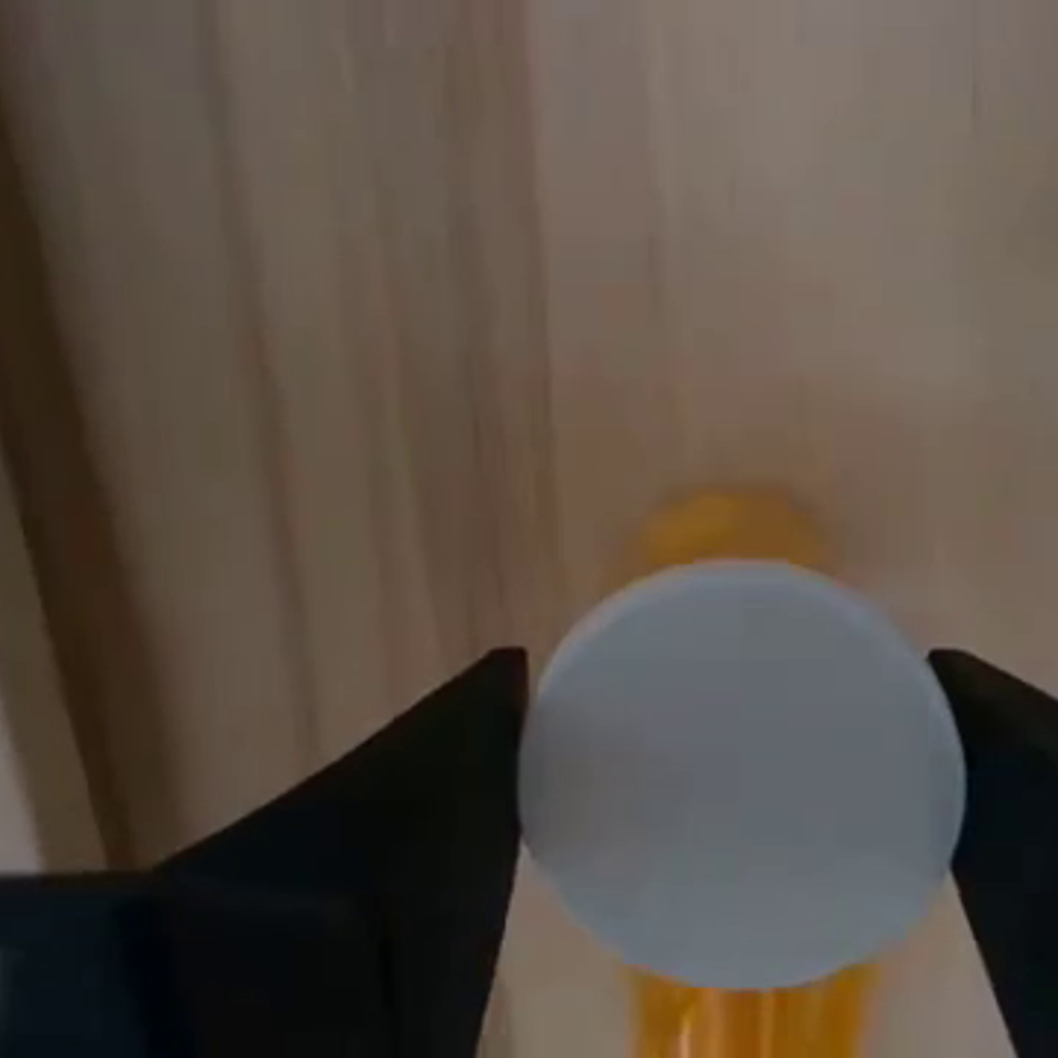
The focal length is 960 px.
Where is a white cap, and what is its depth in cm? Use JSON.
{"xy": [742, 745], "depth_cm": 8.8}
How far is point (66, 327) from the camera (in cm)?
16.2
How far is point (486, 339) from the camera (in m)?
0.160
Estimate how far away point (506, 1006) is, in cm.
19.5
